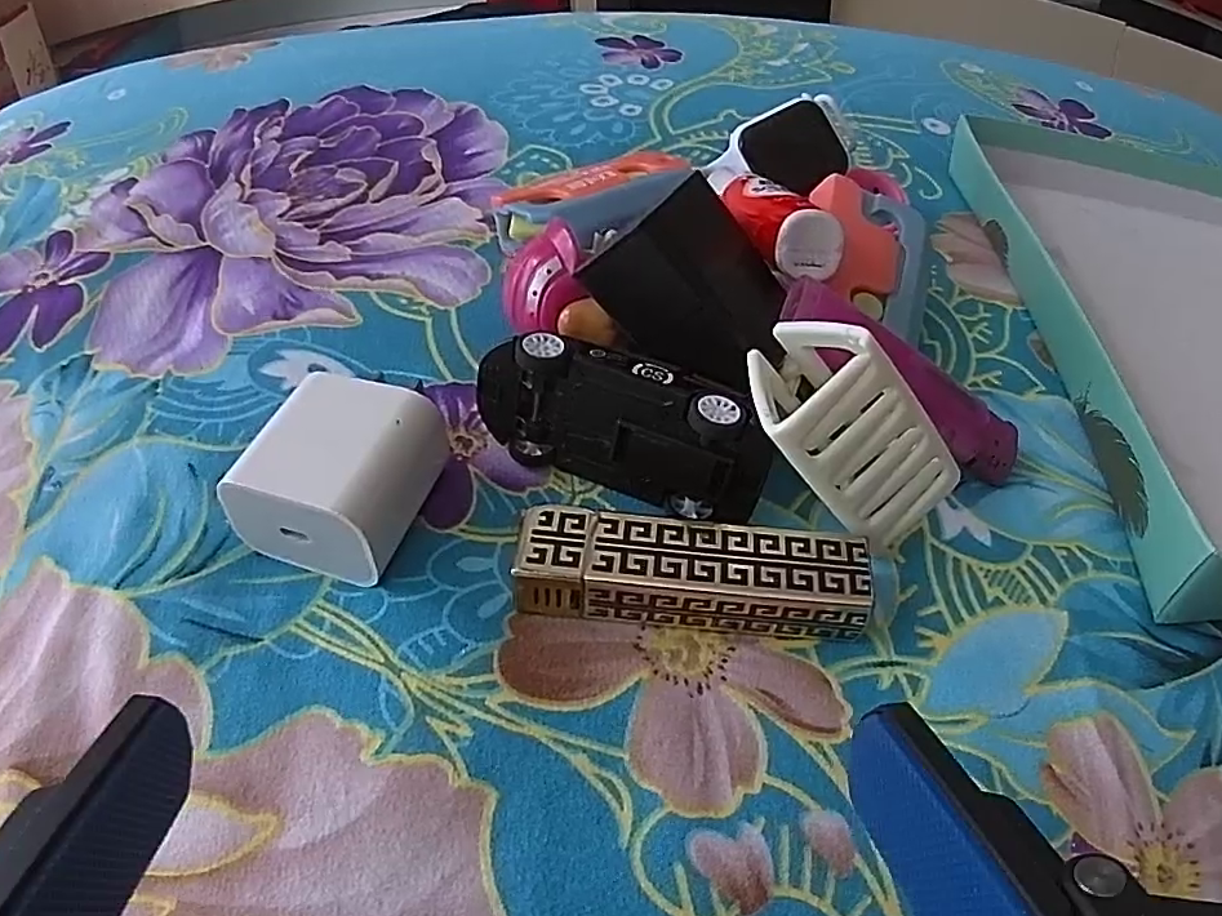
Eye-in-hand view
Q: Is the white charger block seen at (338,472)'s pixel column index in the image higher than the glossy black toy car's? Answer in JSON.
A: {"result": "no"}
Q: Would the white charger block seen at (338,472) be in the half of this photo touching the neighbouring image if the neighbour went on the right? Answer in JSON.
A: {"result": "no"}
